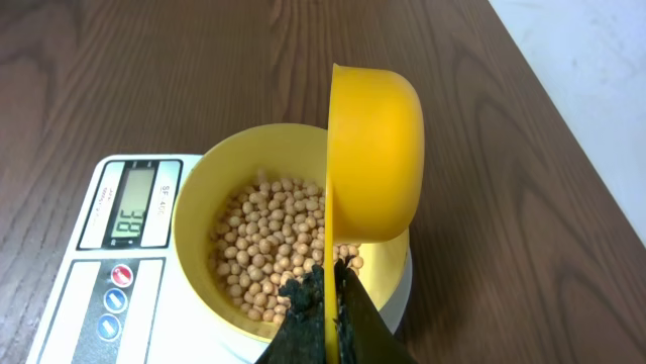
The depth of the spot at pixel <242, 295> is 17.9cm.
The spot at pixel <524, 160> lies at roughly 34.5cm from the camera.
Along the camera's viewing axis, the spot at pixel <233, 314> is 16.2cm out.
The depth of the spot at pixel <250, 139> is 18.9cm.
